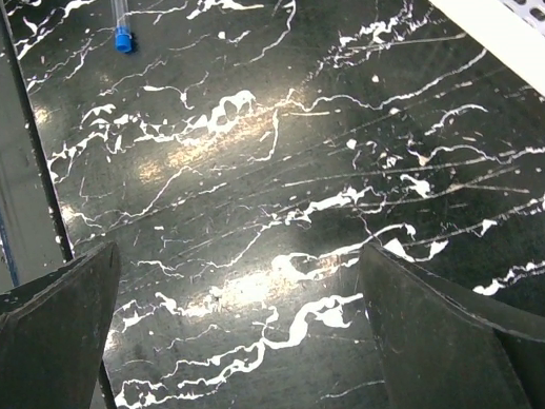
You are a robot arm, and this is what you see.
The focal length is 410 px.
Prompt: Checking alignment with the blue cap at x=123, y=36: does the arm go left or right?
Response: left

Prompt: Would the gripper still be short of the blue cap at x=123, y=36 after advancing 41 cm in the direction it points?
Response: no

